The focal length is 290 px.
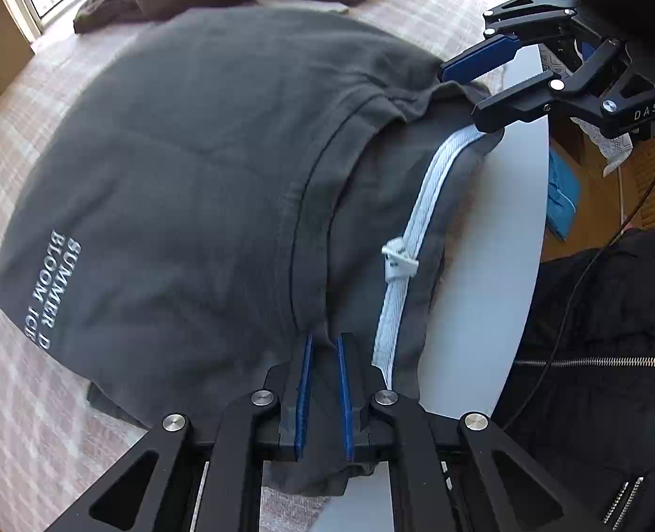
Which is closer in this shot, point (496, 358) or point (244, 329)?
point (244, 329)

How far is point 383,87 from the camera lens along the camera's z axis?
0.437 feet

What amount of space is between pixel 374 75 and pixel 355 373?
5.71 inches

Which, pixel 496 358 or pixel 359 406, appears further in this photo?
pixel 496 358

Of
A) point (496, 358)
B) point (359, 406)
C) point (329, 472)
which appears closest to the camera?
point (359, 406)

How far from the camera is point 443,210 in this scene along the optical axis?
0.130 meters

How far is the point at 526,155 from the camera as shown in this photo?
19.9 centimetres

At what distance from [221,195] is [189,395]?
8.6 cm

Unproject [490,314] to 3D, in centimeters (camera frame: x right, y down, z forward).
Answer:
(10.5, 3.1, 16.3)

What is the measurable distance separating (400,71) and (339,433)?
0.190 m

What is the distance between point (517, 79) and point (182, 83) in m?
0.340

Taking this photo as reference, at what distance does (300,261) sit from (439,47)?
271mm

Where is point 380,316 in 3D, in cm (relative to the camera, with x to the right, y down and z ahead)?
(2.3, 2.2, 12.2)

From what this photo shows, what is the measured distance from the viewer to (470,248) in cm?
17.0

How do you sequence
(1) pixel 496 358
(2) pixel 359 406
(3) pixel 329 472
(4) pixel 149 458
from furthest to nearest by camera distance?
(1) pixel 496 358 → (3) pixel 329 472 → (2) pixel 359 406 → (4) pixel 149 458

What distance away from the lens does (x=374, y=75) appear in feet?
0.429

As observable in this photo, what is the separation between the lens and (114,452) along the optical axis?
113mm

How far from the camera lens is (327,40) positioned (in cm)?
12.7

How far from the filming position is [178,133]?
0.110 m

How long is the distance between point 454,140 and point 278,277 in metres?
0.113

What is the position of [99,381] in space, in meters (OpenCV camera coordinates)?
(-0.105, 0.054, 0.095)

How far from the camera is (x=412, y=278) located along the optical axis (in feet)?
0.415

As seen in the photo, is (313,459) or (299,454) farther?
(313,459)
